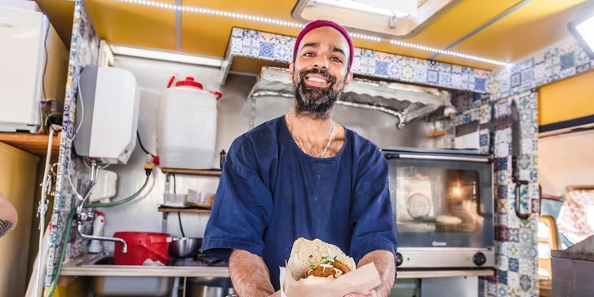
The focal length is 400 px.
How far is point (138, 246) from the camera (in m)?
2.258
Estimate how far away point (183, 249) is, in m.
2.539
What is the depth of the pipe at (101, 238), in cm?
223.4
